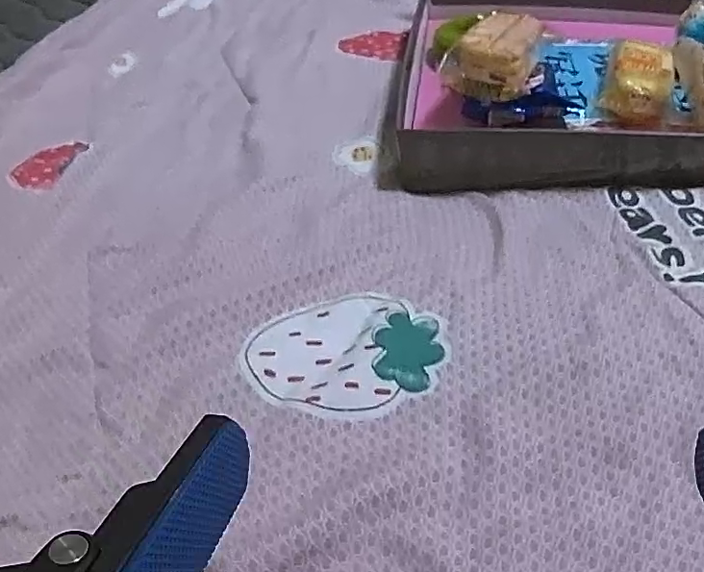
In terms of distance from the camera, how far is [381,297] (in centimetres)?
24.5

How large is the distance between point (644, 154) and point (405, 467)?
20.5 cm

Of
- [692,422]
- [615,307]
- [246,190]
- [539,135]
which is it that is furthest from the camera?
[246,190]

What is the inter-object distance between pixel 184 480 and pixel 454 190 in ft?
0.790

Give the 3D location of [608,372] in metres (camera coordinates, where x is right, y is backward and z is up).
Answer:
(0.092, -0.200, -0.033)

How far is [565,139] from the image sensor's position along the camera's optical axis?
10.98 inches

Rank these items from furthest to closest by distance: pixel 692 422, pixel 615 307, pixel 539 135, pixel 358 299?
1. pixel 539 135
2. pixel 358 299
3. pixel 615 307
4. pixel 692 422

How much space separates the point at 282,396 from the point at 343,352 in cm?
3.0

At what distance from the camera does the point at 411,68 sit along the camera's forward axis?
0.359 m

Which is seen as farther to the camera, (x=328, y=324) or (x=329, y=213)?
(x=329, y=213)

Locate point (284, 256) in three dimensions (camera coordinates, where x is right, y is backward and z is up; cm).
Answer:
(-3.1, -27.1, 1.3)

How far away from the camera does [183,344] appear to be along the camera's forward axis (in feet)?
0.771

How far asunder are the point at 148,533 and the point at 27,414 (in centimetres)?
17.0

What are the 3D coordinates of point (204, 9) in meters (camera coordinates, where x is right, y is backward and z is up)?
(-0.157, -0.531, 0.266)

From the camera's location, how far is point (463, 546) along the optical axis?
6.45 inches

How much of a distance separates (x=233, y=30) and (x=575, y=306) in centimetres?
39.8

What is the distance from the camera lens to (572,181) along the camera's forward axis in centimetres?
29.4

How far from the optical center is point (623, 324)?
0.215m

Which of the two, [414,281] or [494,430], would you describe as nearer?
[494,430]

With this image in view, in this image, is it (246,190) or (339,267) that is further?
(246,190)

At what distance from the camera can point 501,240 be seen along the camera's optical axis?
0.268m

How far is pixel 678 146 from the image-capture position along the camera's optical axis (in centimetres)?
26.9

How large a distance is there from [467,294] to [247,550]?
0.134 meters
